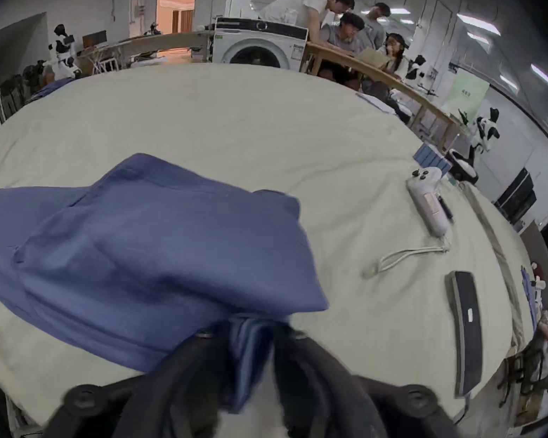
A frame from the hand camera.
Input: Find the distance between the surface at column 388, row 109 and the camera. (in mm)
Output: 722 mm, roughly.
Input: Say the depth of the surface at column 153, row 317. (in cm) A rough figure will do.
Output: 9 cm.
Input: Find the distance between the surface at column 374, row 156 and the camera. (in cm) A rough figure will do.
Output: About 32 cm.
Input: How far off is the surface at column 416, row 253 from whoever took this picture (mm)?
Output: It's 197 mm away.
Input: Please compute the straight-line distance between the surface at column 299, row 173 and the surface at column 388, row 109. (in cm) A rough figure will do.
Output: ~82 cm
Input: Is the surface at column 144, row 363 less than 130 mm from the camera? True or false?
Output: true
